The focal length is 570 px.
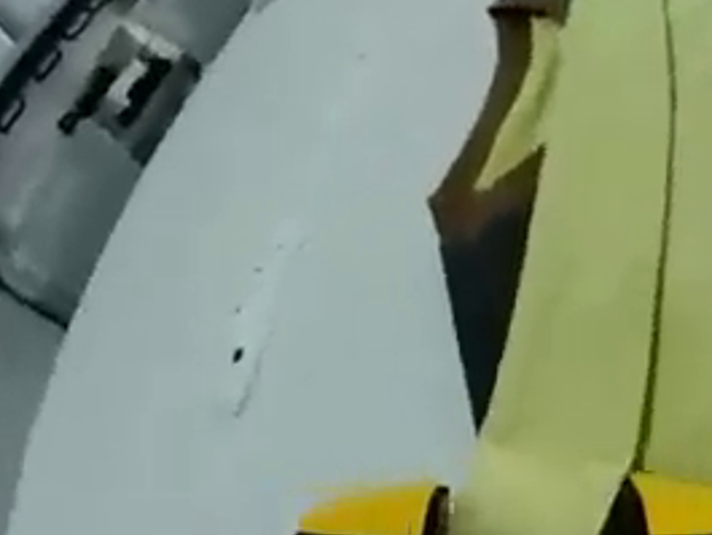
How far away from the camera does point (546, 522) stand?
0.382ft

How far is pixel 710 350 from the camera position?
0.113m

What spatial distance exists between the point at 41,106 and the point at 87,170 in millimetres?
922

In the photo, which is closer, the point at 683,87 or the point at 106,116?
the point at 683,87

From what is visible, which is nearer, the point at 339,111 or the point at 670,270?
the point at 670,270

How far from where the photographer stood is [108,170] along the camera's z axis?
1.703 meters

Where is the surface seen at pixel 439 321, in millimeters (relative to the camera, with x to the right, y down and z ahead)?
(29, 19, 200)

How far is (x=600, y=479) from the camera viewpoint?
115mm

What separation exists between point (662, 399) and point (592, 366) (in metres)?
0.020

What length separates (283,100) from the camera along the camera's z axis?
480 mm

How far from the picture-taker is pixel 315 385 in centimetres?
23.7

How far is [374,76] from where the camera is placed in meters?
0.360

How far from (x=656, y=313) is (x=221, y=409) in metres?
0.227

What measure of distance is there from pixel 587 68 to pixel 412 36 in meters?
0.195

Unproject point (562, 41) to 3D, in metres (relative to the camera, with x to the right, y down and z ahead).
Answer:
(0.077, -0.088, 0.199)

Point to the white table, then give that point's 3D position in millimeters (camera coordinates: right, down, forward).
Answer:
(283, 262), at (-41, -3, 315)

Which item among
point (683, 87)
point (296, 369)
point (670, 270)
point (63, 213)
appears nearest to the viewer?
point (670, 270)

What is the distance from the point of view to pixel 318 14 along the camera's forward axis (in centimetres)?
57.5
